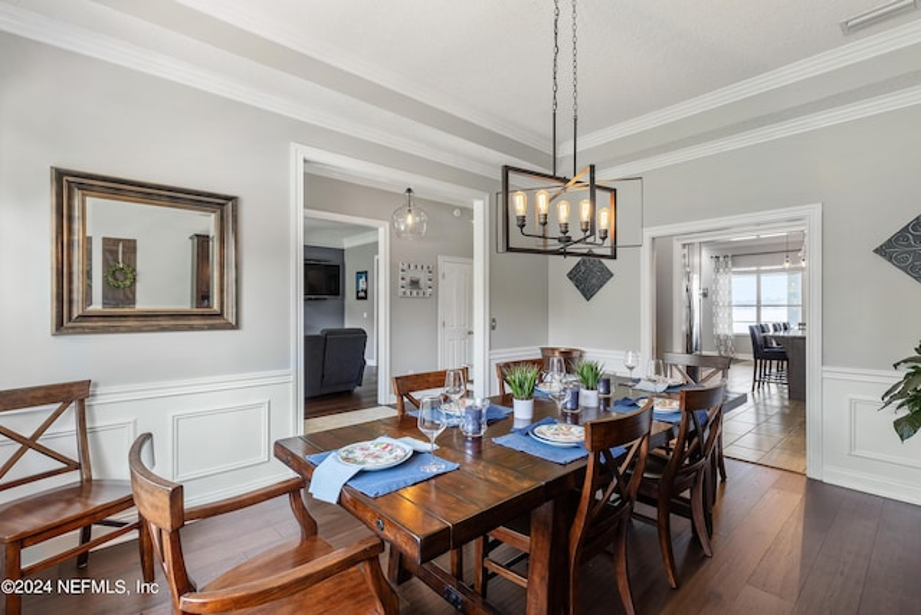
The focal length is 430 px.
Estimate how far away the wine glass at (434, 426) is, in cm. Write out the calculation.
Opposite edges: (429, 395), (433, 451)
Real size ≈ 19.9 cm
Size in pixels = √((433 − 429)² + (451 − 395)²) = 56 px
Depth = focal length × real size / size in pixels = 430 × 19.9 / 56 = 152.8 cm
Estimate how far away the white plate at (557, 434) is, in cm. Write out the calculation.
Opposite edges: (531, 431), (585, 437)
Real size ≈ 22.4 cm
Size in pixels = √((585 − 531)² + (437 − 431)²) = 54 px
Depth = focal length × real size / size in pixels = 430 × 22.4 / 54 = 178.4 cm
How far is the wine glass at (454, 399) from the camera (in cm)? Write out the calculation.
Opposite edges: (454, 368), (454, 423)
Real size ≈ 22.7 cm
Size in pixels = 423 − 368 = 55 px
Depth = focal length × real size / size in pixels = 430 × 22.7 / 55 = 177.5 cm
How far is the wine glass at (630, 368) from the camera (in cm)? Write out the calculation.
Opposite edges: (632, 351), (630, 393)
Real size ≈ 26.7 cm
Size in pixels = √((632 − 630)² + (393 − 351)²) = 42 px
Depth = focal length × real size / size in pixels = 430 × 26.7 / 42 = 273.4 cm
